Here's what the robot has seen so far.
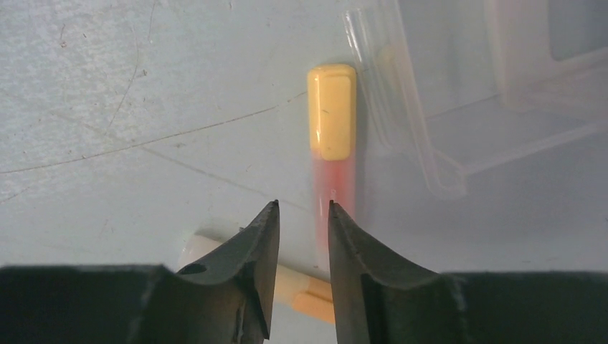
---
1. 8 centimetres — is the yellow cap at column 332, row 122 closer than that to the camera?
Nope.
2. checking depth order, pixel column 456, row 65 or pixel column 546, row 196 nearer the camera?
Pixel column 456, row 65.
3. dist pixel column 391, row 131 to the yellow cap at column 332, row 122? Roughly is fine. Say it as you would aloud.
Four centimetres.
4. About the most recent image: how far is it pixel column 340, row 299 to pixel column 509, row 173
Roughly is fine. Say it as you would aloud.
Fifteen centimetres.
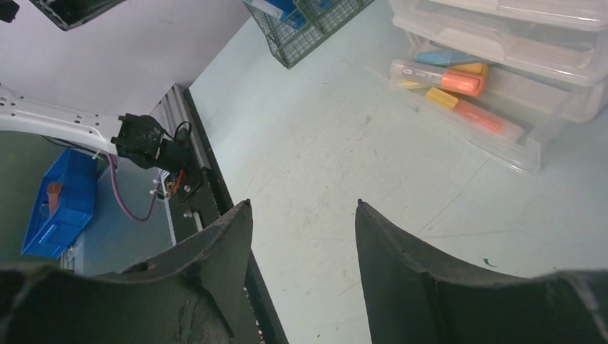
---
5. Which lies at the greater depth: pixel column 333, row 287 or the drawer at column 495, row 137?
Pixel column 333, row 287.
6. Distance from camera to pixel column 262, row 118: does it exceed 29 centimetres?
Yep.
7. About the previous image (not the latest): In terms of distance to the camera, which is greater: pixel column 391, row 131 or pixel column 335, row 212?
Pixel column 391, row 131.
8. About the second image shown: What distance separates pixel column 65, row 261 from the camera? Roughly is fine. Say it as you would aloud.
Eighty-six centimetres.
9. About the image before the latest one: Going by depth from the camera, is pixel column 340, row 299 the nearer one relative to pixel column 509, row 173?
Yep.
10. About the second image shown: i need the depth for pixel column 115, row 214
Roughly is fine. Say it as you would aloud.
Seventy-nine centimetres.
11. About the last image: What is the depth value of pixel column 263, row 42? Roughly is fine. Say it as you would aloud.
Sixty-nine centimetres.
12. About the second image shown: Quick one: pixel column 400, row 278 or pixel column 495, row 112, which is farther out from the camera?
Pixel column 495, row 112.
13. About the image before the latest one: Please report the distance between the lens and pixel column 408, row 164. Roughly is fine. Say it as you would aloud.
Eighteen centimetres.
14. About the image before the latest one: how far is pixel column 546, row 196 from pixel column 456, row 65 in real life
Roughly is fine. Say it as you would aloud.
Eleven centimetres.
